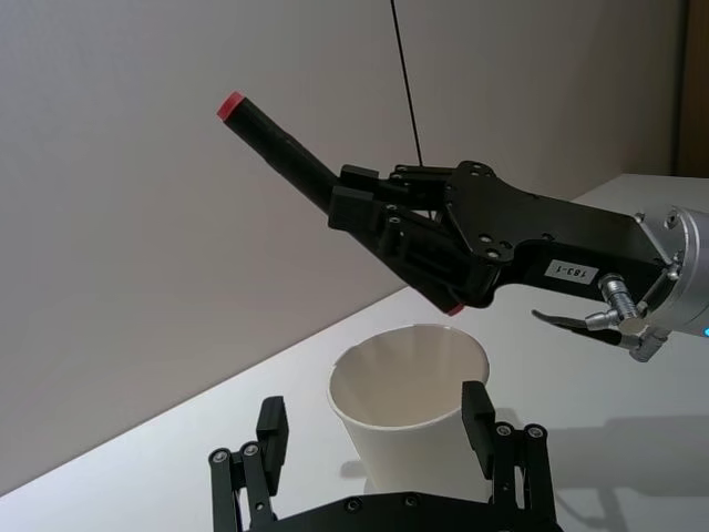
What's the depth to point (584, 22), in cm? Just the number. 61.1
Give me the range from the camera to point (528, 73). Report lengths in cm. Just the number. 58.0
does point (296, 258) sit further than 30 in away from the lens no
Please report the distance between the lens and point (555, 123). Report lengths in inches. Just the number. 24.8
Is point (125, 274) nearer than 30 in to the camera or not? yes
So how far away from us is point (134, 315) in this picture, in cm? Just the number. 38.8
